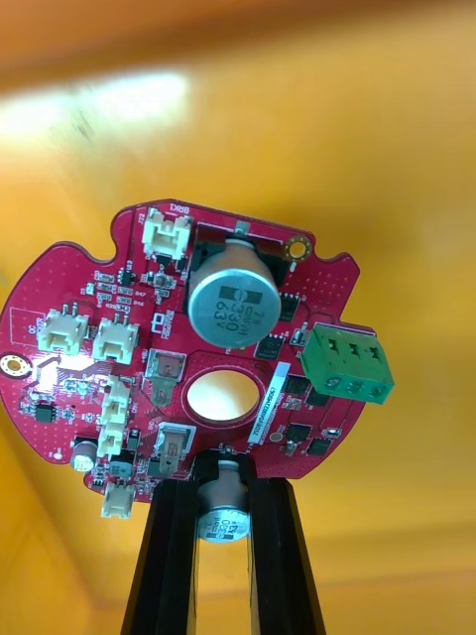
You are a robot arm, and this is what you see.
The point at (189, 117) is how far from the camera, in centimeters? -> Maybe 11.8 cm.
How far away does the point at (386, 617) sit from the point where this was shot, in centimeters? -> Around 20.2 cm.
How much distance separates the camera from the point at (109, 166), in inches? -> The point at (109, 166) sits about 4.9 in away.
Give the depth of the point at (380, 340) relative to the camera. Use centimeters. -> Close to 15.0 cm.
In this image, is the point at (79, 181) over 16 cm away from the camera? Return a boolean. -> False
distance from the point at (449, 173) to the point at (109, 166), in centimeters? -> Approximately 10.9 cm.
